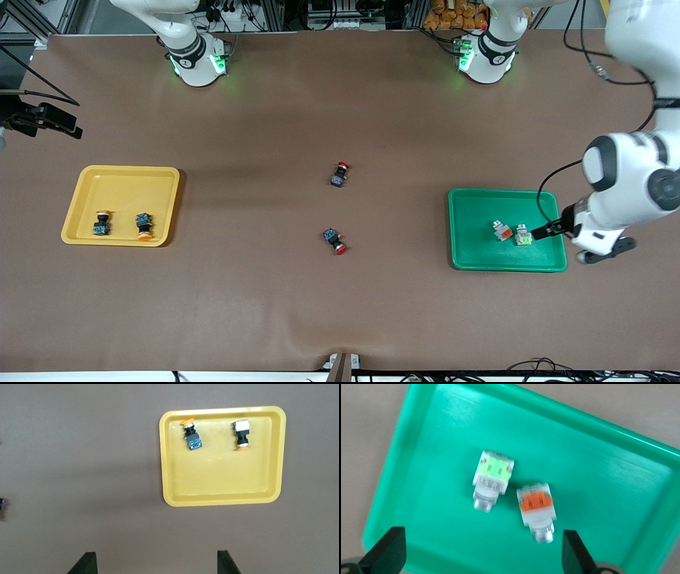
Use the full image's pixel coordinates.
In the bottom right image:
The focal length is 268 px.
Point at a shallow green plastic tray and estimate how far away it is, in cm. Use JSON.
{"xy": [451, 387], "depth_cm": 29.8}
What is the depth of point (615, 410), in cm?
29.9
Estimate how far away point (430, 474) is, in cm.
32.0
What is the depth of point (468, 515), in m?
0.329
